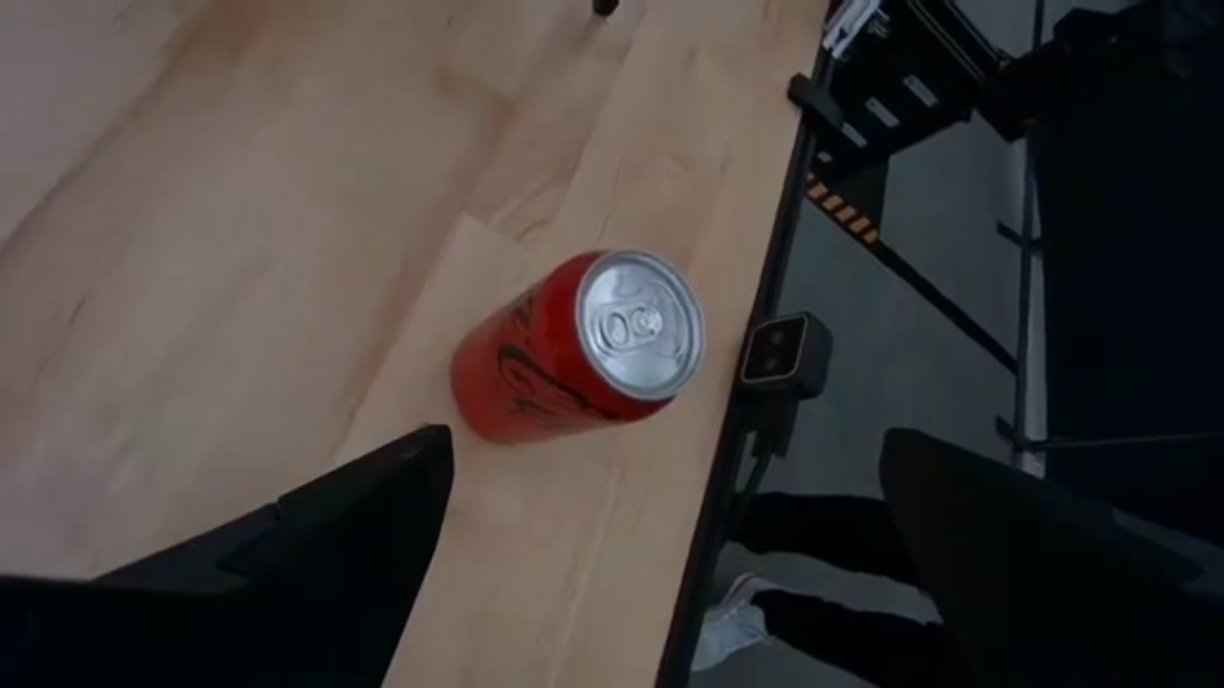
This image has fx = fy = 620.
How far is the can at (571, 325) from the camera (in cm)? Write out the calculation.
Physical span: about 5.8 cm
Opposite edges: (560, 266), (591, 427)
Span in the image = sqrt((591 - 560)^2 + (427 - 266)^2) = 164 px
Distance = focal length * physical span / span in the image = 620 * 5.8 / 164 = 21.9 cm
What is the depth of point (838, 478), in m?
1.657
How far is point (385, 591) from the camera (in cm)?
8.2
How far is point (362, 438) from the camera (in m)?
0.276
